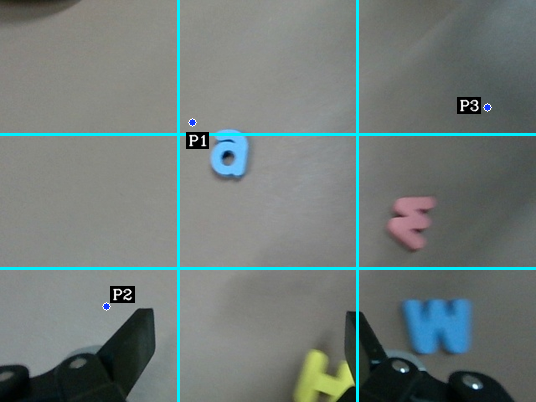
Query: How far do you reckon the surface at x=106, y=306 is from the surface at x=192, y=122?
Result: 139 mm
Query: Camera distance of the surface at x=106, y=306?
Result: 209 mm
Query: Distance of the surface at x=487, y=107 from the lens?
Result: 235 mm
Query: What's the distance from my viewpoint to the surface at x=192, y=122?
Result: 237 mm
